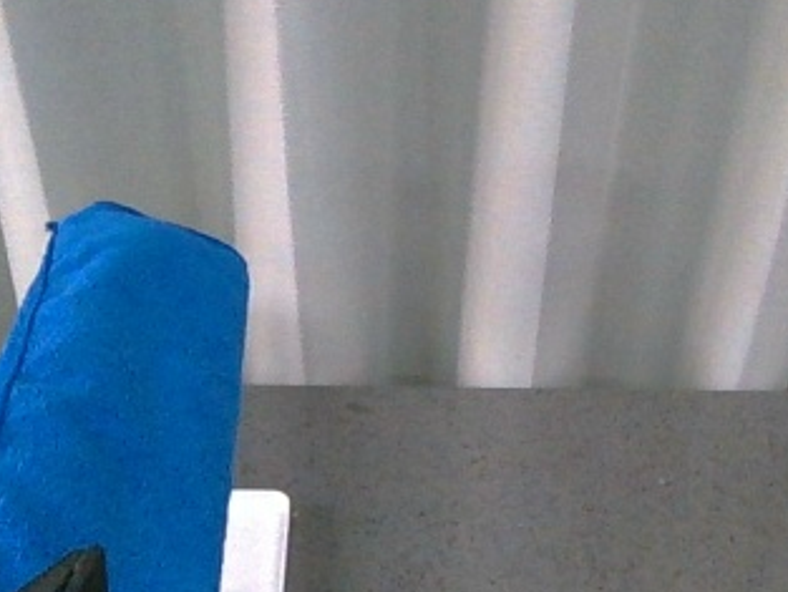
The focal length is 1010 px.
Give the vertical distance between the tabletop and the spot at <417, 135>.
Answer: 16.2 centimetres
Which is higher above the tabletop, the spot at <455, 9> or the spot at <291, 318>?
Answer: The spot at <455, 9>
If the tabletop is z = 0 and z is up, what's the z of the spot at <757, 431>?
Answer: 0.0 centimetres
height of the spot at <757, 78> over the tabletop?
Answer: 20.6 centimetres
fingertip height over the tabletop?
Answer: 28.0 centimetres
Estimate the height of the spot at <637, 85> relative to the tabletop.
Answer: 19.9 centimetres
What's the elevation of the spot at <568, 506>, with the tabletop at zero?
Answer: 0.0 centimetres
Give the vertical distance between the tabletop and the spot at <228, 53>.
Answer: 21.3 centimetres
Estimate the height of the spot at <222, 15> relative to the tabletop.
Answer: 23.2 centimetres
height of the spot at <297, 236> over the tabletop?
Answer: 11.1 centimetres
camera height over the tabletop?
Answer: 35.1 centimetres
